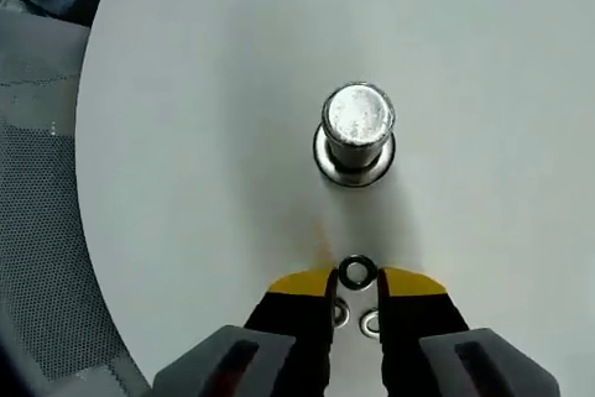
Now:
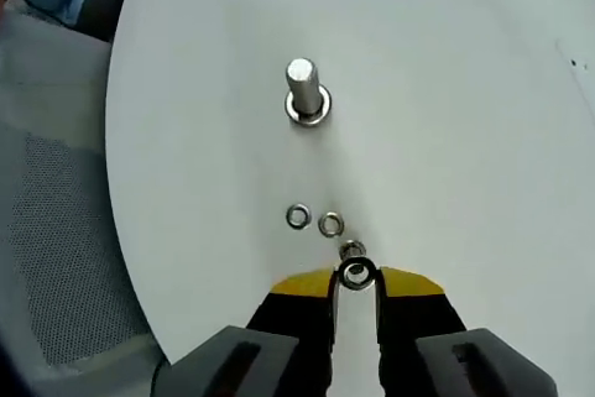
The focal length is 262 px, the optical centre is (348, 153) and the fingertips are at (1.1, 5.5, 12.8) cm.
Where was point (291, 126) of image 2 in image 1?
[321, 178]
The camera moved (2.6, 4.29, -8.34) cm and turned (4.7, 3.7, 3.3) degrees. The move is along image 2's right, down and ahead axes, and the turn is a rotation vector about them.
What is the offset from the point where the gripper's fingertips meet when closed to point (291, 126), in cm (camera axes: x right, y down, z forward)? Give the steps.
Same point in image 1: (321, 178)
Lens distortion: small
Without the rotation = (321, 178) rotated by (-4.7, -3.7, -3.3) degrees = (305, 202)
Disparity in y = 202 − 126 = 76 px
Pixels from centre = 202 − 153 = 49 px
Depth = (focal length × move down − pixels from centre × move ahead) ÷ disparity = (262 × 4.29 − 49 × (-8.34)) ÷ 76 = (1123.98 − (-408.66)) ÷ 76 = 1532.64 ÷ 76 = 20.2 cm
Right of the camera = (x − centre x) × depth ÷ focal length = (291 − 348) × 20.2 ÷ 262 = -4.4 cm
Down from the camera = (y − centre y) × depth ÷ focal length = (126 − 153) × 20.2 ÷ 262 = -2.1 cm
From the fingertips = (right, down, depth) − fingertips = (-4.4, -2.1, 20.2) − (1.1, 5.5, 12.8) = (-5.5, -7.6, 7.4) cm
Between the fingers? no
